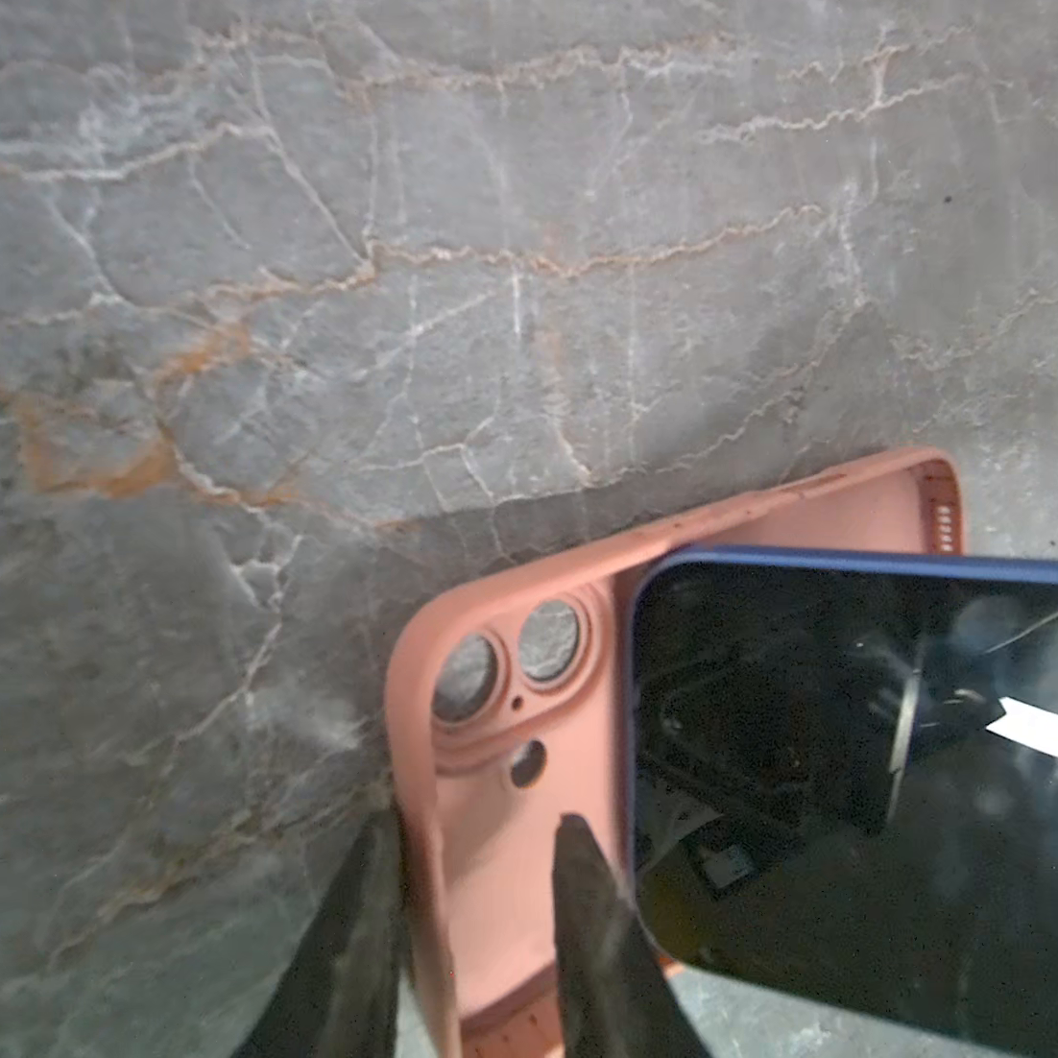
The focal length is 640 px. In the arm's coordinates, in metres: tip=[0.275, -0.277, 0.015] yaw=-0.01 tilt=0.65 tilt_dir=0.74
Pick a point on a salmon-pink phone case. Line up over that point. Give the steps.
Salmon-pink phone case: at (525, 763)
Going straight down, the gripper lands at: (445, 820)
Error right in the picture: about 0.015 m
Error up in the picture: about 0.005 m
Picture right, in the arm's axes = (cos(yaw), sin(yaw)) = (cos(-0.01), sin(-0.01)) = (1.000, -0.010)
Picture up, in the arm's axes = (-sin(yaw), cos(yaw)) = (0.010, 1.000)
Move = error right * picture right + error up * picture up = 0.015 * (1.000, -0.010) + 0.005 * (0.010, 1.000) = (0.015, 0.005) m
New position = tip + move = (0.275, -0.277) + (0.015, 0.005) = (0.290, -0.272) m
Distance to move = sqrt(0.015^2 + 0.005^2) = 0.016 m
Already lined up (within 0.02 m)? 0.016 < 0.02, so yes
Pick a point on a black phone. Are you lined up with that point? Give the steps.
Black phone: at (1005, 791)
Going straight down, the gripper lands at: (445, 820)
Error right in the picture: about 0.064 m
Error up in the picture: about 0.010 m
Picture right, in the arm's axes = (cos(yaw), sin(yaw)) = (cos(-0.01), sin(-0.01)) = (1.000, -0.010)
Picture up, in the arm's axes = (-sin(yaw), cos(yaw)) = (0.010, 1.000)
Move = error right * picture right + error up * picture up = 0.064 * (1.000, -0.010) + 0.010 * (0.010, 1.000) = (0.064, 0.009) m
New position = tip + move = (0.275, -0.277) + (0.064, 0.009) = (0.339, -0.268) m
Distance to move = sqrt(0.064^2 + 0.009^2) = 0.065 m
Lined up (within 0.02 m)? 0.065 >= 0.02, so no
